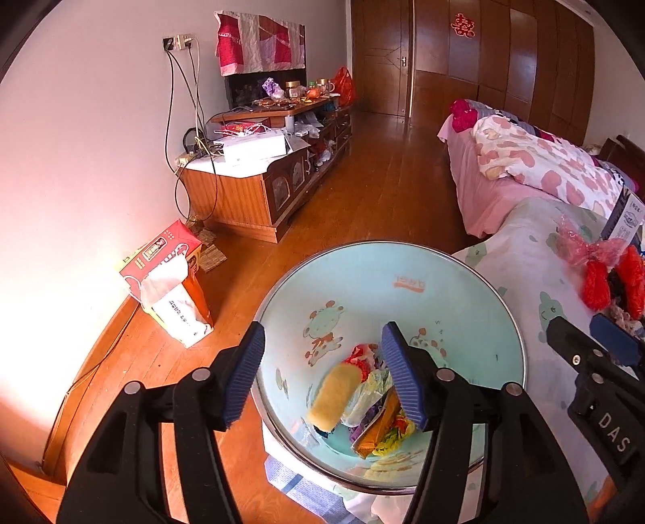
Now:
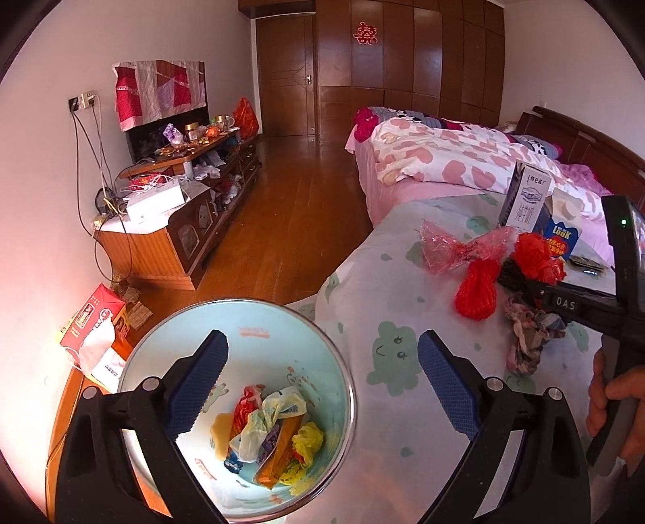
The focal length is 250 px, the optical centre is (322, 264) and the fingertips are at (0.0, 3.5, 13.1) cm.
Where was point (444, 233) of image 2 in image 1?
[575, 230]
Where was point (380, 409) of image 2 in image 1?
[548, 365]
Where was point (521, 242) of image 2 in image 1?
[629, 254]
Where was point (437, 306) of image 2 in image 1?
[571, 290]
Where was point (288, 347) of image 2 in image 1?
[439, 305]
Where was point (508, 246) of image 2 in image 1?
[617, 256]
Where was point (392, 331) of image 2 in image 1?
[548, 301]
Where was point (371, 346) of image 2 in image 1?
[537, 309]
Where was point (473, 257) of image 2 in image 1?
[593, 257]
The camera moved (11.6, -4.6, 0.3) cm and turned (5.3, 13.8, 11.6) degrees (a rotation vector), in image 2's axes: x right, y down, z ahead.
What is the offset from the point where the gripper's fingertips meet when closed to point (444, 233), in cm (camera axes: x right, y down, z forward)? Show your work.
Same point in image 1: (575, 230)
Lens distortion: too large to triangulate
Depth by eye ≈ 26.1 cm
Right of the camera ≈ 13.9 cm
Down from the camera ≈ -3.6 cm
From the fingertips = (right, down, depth) - fingertips = (13.9, -3.6, 26.1) - (0.0, 3.5, 13.1) = (13.9, -7.1, 13.0) cm
Between the fingers? no
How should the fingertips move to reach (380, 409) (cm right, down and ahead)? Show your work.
Same point in image 1: (548, 365)
Lens distortion: too large to triangulate
Depth by eye ≈ 15.3 cm
Right of the camera ≈ 4.1 cm
Down from the camera ≈ 10.3 cm
From the fingertips = (right, down, depth) - fingertips = (4.1, 10.3, 15.3) - (0.0, 3.5, 13.1) = (4.1, 6.8, 2.2) cm
Between the fingers? no
